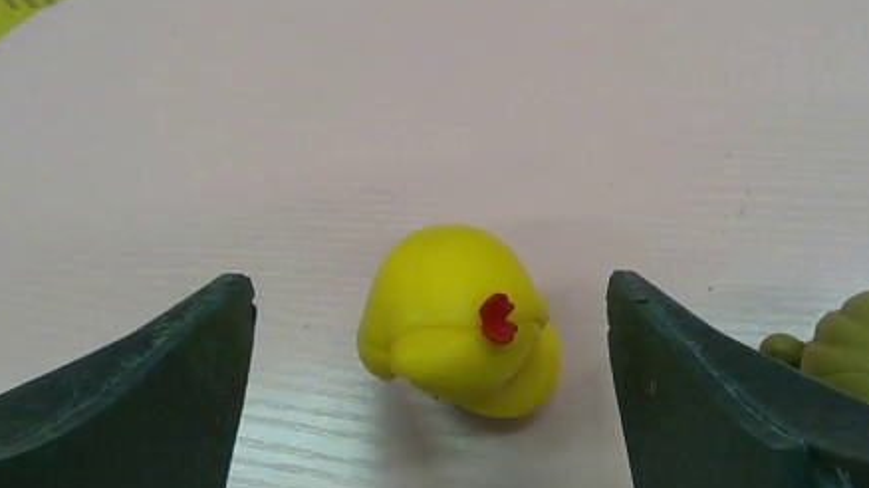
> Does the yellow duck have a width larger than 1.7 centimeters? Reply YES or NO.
YES
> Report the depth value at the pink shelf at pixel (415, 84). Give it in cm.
23.0 centimeters
